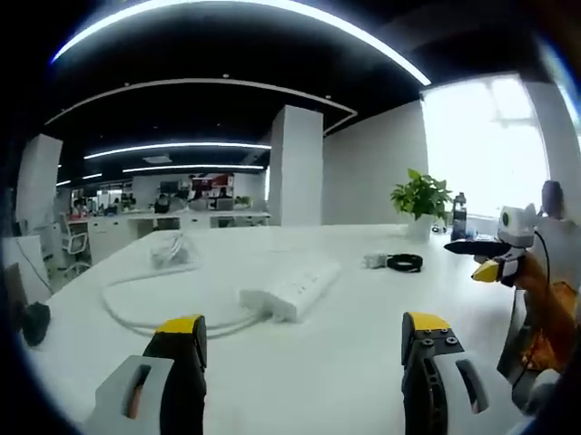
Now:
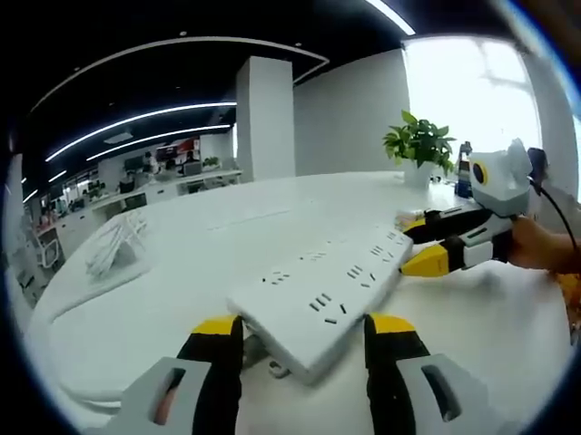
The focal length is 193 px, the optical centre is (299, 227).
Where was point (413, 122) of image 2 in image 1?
[416, 179]
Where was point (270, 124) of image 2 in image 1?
[299, 172]
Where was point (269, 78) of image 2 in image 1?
[301, 127]
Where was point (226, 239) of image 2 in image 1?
[251, 260]
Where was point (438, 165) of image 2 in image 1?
[438, 217]
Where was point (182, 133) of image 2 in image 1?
[217, 168]
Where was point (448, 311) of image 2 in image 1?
[364, 305]
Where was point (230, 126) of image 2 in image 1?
[263, 168]
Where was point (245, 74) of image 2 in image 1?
[280, 122]
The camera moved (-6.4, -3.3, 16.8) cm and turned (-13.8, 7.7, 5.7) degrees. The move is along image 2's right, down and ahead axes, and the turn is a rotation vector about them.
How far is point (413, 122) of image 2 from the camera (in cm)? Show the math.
Same point in image 1: (416, 179)
Lens distortion: too large to triangulate
Depth by eye ≈ 70.0 cm
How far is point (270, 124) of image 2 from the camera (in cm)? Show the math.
Same point in image 1: (299, 172)
Lens distortion: too large to triangulate
Depth by eye ≈ 252.2 cm
